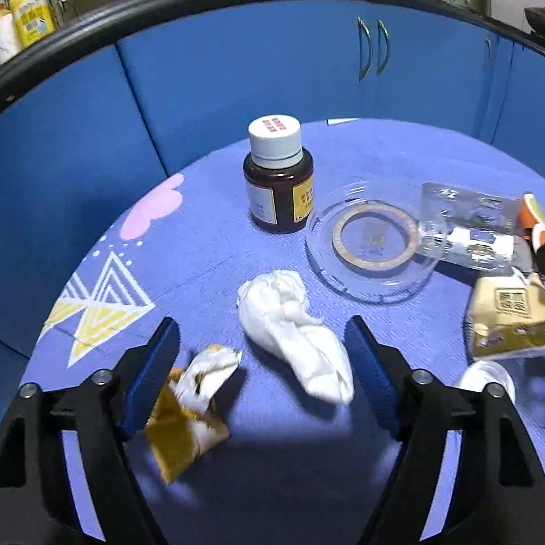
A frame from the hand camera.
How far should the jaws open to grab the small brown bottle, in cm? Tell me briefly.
Something like 4.1 cm.
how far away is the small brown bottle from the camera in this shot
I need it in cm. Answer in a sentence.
Its depth is about 15.2 cm.
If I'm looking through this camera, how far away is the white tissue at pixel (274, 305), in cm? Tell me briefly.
About 11.0 cm from the camera.
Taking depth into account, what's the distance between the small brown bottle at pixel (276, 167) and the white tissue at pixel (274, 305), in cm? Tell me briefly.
About 8.1 cm.
